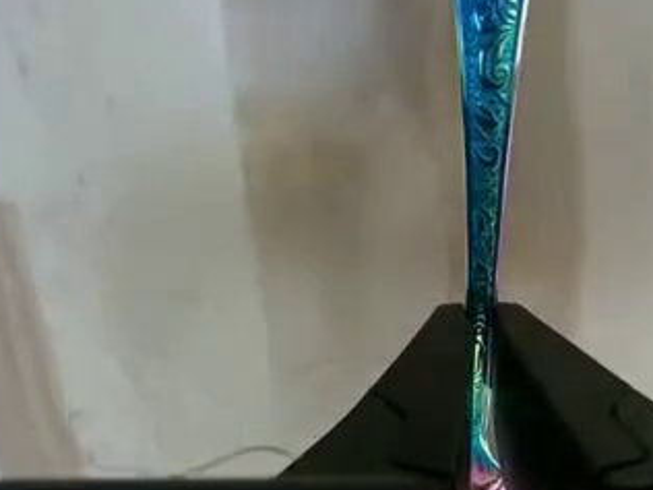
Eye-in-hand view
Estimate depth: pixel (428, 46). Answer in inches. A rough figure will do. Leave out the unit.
5

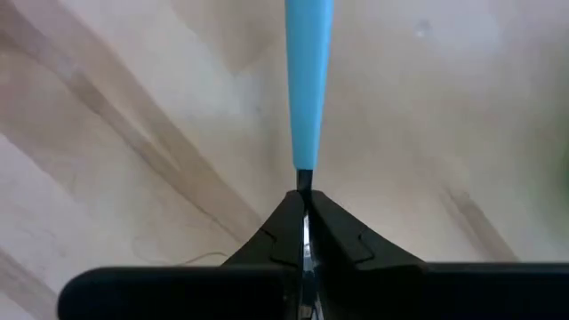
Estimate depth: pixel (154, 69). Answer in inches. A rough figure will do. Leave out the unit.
5

